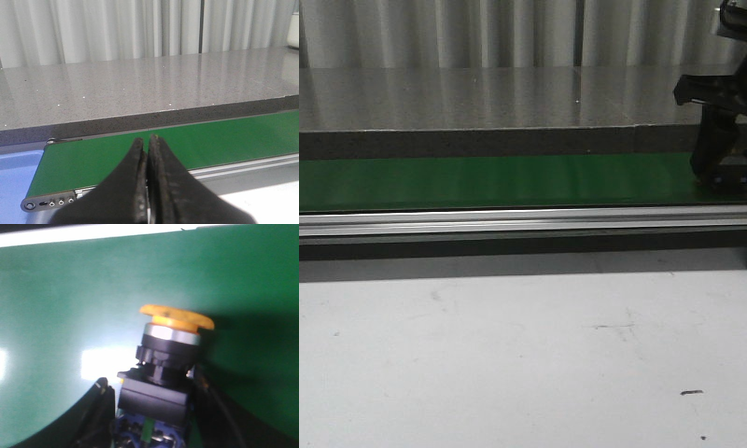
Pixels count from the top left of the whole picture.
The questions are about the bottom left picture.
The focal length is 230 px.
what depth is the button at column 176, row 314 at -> I'd estimate 10.1 cm.
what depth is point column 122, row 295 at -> I'd estimate 14.3 cm.
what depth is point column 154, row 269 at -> I'd estimate 14.0 cm.
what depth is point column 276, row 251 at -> I'd estimate 12.7 cm.
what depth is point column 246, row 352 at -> I'd estimate 12.8 cm.
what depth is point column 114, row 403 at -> I'd estimate 8.6 cm.
